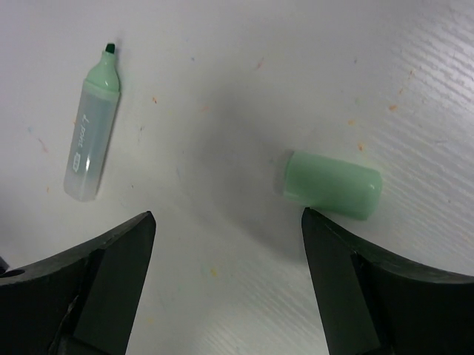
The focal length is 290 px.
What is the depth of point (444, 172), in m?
0.125
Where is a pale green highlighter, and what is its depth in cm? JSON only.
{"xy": [101, 86], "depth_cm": 17.3}
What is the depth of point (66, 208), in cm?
22.0
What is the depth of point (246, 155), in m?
0.158
